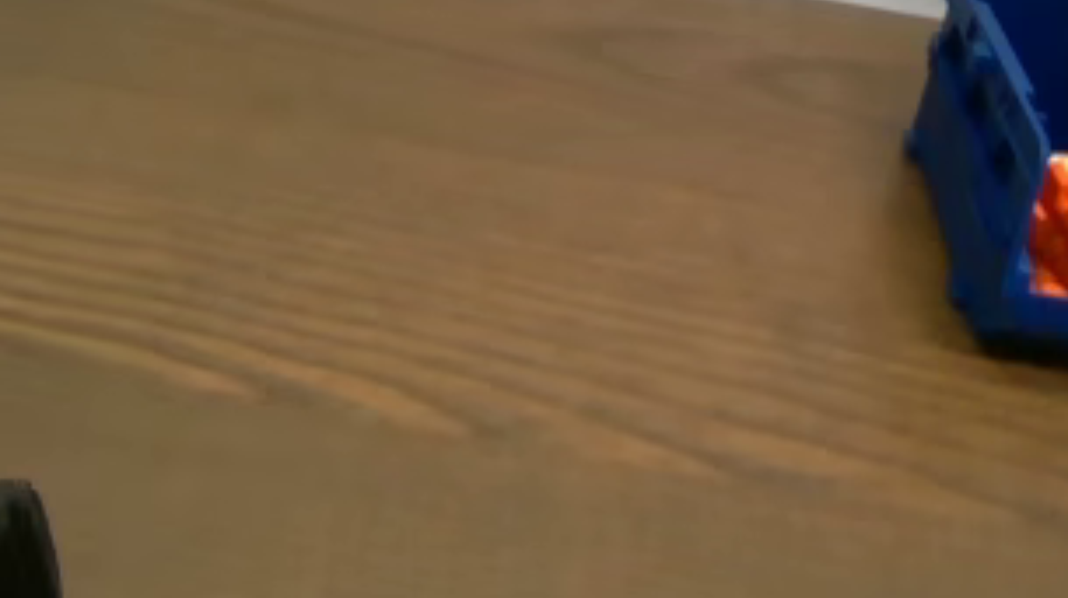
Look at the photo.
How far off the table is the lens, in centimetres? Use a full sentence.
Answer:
The lens's height over the table is 24.5 cm.
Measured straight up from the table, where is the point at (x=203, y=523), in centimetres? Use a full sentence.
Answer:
The point at (x=203, y=523) is 0.0 cm above the table.
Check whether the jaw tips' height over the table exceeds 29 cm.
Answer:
Nope
